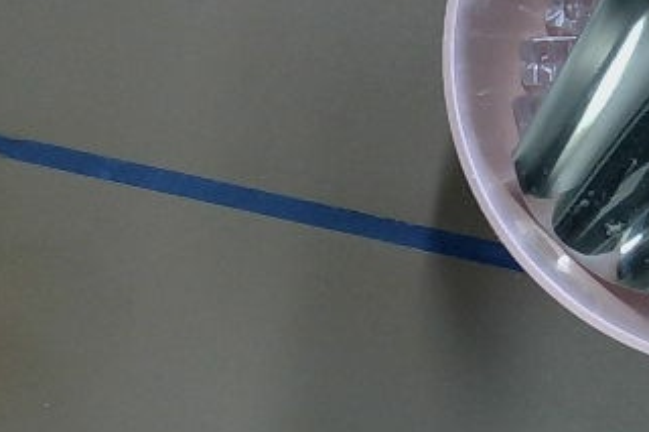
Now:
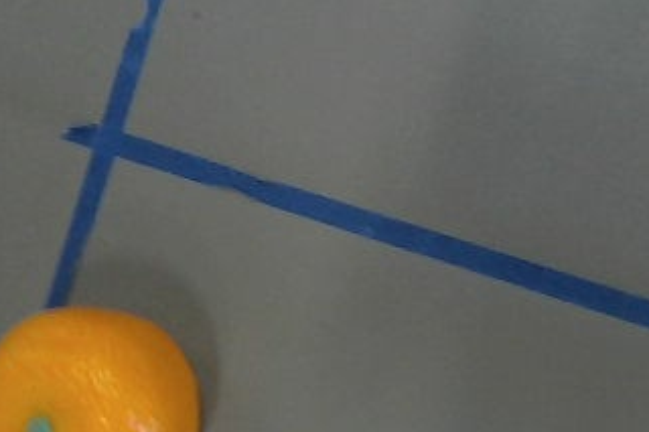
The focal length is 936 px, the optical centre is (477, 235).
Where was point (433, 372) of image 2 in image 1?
[171, 289]
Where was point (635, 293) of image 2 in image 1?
[335, 204]
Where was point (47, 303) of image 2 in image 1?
out of view
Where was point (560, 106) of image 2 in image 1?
[261, 52]
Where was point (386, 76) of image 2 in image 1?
[110, 37]
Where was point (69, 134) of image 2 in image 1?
out of view
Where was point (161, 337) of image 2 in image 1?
out of view
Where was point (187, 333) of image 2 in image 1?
out of view
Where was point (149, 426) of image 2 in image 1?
out of view
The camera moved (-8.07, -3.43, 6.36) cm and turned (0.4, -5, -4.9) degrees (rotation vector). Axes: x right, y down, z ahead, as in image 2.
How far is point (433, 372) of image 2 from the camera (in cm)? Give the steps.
In image 1: (171, 289)
Lens distortion: small
Without the rotation = (171, 289) rotated by (-0.4, 5, 4.9) degrees = (255, 272)
Parallax in x = 255 - 433 = -178 px
Pixels from centre = 255 - 477 = -222 px
Depth = (focal length × move right - pixels from centre × move ahead) / parallax = (936 × (-8.07) - (-222) × 6.36) / (-178) = (-7553.52 - (-1411.92)) / (-178) = -6141.6 / (-178) = 34.5 cm
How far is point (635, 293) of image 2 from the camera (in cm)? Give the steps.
In image 1: (335, 204)
Lens distortion: small
Without the rotation = (335, 204) rotated by (-0.4, 5, 4.9) degrees = (420, 202)
Parallax in x = 420 - 635 = -215 px
Pixels from centre = 420 - 477 = -57 px
Depth = (focal length × move right - pixels from centre × move ahead) / parallax = (936 × (-8.07) - (-57) × 6.36) / (-215) = (-7553.52 - (-362.52)) / (-215) = -7191 / (-215) = 33.4 cm
